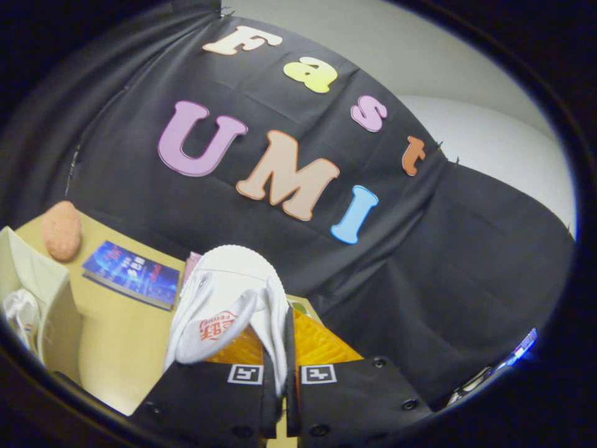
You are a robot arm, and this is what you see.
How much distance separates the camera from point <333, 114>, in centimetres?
~79.9 cm
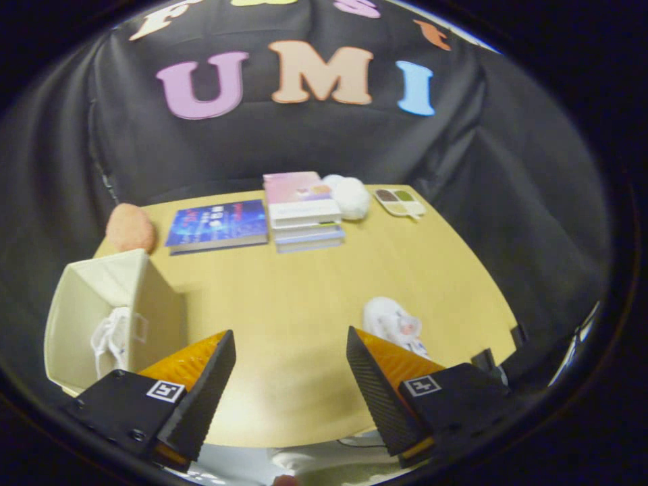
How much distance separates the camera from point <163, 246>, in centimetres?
~49.0 cm
